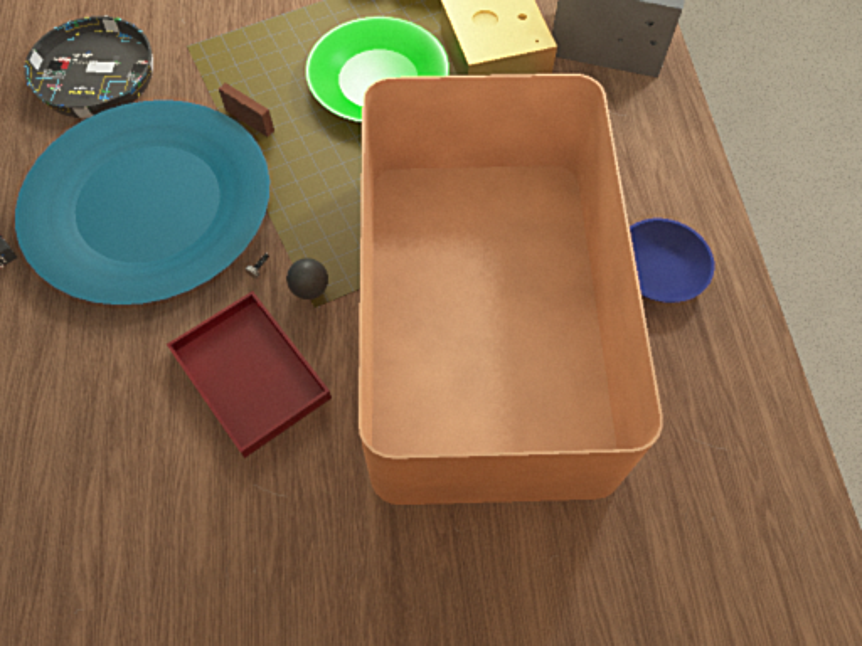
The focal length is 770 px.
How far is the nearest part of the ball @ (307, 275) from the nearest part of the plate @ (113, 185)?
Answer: about 5 cm
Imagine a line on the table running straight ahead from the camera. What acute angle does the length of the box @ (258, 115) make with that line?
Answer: about 54 deg
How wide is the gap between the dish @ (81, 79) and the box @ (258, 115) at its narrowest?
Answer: about 9 cm
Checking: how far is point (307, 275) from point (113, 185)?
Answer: about 25 cm
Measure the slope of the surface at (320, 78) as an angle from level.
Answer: about 27 deg
